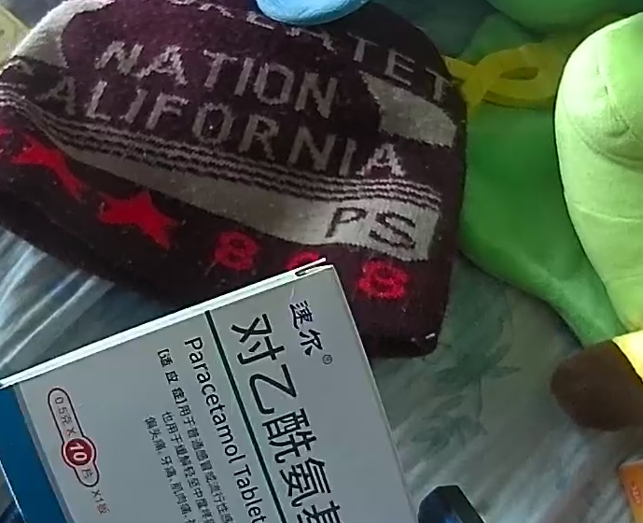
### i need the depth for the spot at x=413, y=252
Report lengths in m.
I'd estimate 0.20 m.

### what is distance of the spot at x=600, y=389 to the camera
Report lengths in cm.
21 cm.

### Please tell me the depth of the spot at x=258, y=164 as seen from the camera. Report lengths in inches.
It's roughly 9 in from the lens.

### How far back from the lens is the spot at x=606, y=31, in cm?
I'd say 18 cm.

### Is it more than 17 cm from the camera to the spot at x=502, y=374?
Yes

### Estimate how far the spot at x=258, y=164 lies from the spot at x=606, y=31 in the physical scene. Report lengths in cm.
That's roughly 15 cm.

